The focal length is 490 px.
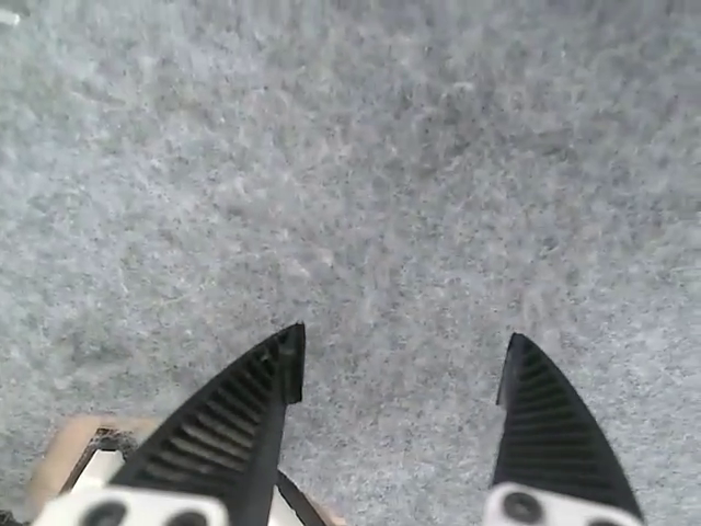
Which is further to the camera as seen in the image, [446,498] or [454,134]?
[446,498]

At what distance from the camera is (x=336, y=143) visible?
15.5 cm

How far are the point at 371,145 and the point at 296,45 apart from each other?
3.6 centimetres

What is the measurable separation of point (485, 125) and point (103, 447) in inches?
7.48

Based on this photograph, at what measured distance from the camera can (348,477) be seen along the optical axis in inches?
8.15

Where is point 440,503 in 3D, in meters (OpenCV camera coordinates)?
(0.034, 0.102, 0.211)

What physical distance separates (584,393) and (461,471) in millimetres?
59

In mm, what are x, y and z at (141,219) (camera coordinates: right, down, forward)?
(-73, -15, 166)

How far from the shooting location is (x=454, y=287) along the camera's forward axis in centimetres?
17.3

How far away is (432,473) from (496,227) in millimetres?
109

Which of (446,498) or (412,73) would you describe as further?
(446,498)

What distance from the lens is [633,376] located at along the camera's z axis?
0.186 metres

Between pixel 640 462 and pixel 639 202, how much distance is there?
0.363 ft

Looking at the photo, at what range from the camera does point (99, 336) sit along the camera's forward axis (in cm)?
18.4

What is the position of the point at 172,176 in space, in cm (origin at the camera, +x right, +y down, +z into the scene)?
(-6.1, -2.8, 16.0)

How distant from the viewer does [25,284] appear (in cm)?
17.6

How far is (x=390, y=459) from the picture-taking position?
203 millimetres

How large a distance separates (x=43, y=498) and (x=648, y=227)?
267 millimetres

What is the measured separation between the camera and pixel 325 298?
176 mm

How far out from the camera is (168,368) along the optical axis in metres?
0.188
